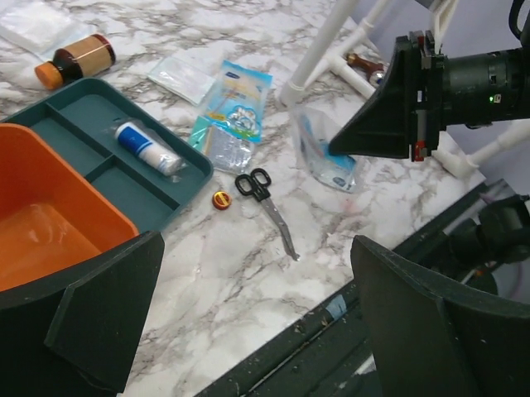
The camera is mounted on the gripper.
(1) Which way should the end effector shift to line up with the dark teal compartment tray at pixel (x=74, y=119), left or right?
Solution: Left.
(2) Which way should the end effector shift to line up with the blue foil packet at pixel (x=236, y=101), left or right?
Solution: Left.
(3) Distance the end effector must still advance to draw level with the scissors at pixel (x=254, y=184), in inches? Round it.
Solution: 9 inches.
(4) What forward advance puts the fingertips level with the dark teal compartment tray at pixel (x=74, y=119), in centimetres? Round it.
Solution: 27 centimetres.
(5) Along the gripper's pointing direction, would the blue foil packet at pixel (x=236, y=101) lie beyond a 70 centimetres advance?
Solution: No.
